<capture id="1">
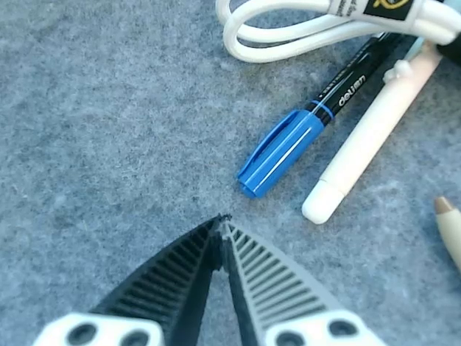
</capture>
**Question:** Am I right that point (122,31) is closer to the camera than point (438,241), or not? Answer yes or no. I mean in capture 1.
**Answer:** No

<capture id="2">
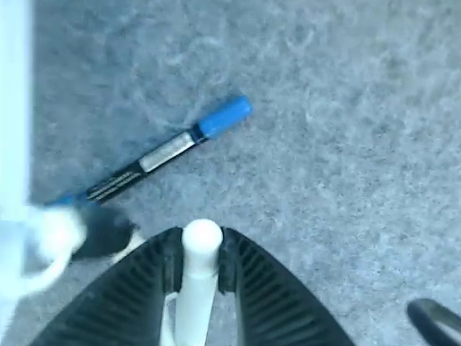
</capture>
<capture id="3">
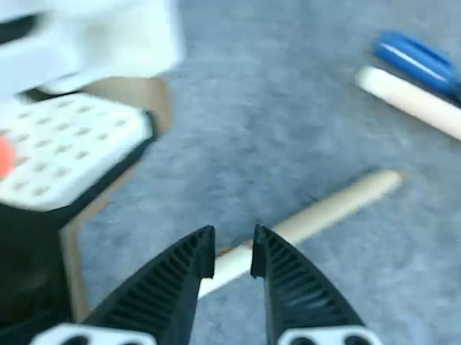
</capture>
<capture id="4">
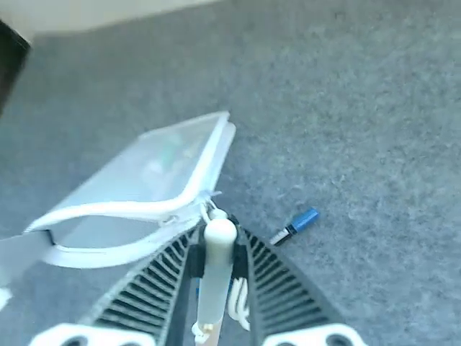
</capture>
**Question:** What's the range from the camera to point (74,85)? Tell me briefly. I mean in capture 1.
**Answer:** Estimated at 0.158 meters.

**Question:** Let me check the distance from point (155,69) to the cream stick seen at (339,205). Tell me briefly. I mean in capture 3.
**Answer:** Approximately 0.097 meters.

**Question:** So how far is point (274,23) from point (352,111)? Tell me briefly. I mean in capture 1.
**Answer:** That's roughly 0.052 meters.

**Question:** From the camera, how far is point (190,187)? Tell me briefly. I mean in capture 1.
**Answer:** About 0.143 meters from the camera.

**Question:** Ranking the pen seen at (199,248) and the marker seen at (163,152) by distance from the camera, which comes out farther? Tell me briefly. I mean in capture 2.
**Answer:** I'd go with the marker.

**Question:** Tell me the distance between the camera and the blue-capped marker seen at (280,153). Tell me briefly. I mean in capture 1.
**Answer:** Around 0.132 meters.

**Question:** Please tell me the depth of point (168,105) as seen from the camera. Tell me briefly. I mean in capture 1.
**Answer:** It's about 0.150 meters away.

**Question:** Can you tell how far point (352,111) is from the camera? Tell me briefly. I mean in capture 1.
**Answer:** Its depth is about 0.137 meters.

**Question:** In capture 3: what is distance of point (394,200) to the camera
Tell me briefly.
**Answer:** I'd say 0.153 meters.

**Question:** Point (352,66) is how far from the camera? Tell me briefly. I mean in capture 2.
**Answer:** Roughly 0.185 meters from the viewpoint.

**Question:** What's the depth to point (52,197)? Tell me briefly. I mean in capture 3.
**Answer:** 0.130 meters, roughly.

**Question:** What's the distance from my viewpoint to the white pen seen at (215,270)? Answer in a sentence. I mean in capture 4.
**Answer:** The camera is 0.133 meters from the white pen seen at (215,270).

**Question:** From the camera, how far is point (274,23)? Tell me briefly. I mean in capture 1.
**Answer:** Roughly 0.148 meters from the viewpoint.

